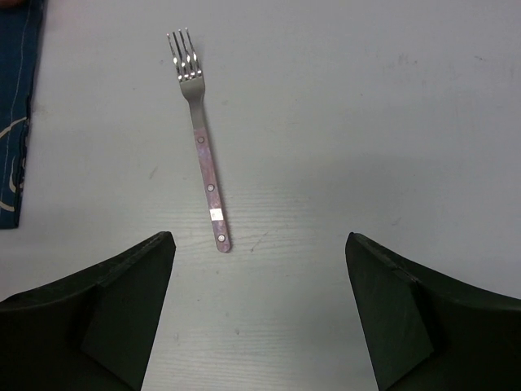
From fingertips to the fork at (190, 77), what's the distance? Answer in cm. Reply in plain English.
From the end effector fingertips to the fork at (190, 77) it is 22.2 cm.
